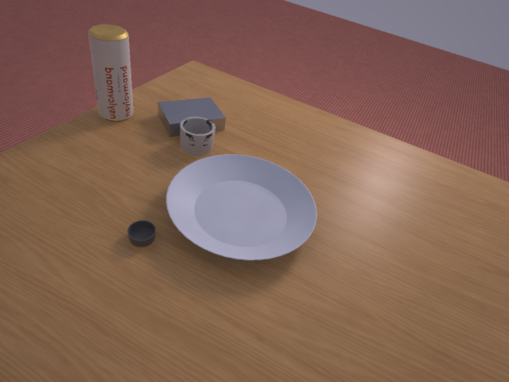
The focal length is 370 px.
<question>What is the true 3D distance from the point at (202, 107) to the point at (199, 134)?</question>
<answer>About 0.06 m</answer>
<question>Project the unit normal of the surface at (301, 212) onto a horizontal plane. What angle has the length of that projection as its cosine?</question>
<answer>About 60°</answer>
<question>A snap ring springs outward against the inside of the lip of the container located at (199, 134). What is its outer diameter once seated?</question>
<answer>About 0.04 m</answer>
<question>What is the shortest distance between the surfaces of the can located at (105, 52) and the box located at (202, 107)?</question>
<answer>About 0.04 m</answer>
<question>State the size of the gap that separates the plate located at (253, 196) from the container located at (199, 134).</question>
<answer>About 0.03 m</answer>
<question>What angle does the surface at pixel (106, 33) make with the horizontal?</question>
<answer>About 2°</answer>
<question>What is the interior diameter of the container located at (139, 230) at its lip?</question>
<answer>About 0.03 m</answer>
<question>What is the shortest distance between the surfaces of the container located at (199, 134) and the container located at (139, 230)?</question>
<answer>About 0.16 m</answer>
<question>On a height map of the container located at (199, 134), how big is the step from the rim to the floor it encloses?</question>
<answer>About 0.03 m</answer>
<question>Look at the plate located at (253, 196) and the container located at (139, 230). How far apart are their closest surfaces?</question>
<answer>About 0.02 m</answer>
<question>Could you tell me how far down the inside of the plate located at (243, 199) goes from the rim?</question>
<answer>About 0.02 m</answer>
